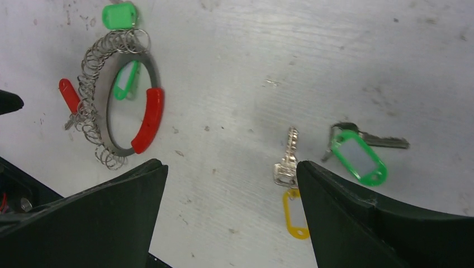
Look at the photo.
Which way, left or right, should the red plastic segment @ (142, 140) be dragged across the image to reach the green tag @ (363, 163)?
right
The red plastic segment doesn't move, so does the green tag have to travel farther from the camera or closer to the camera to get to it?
farther
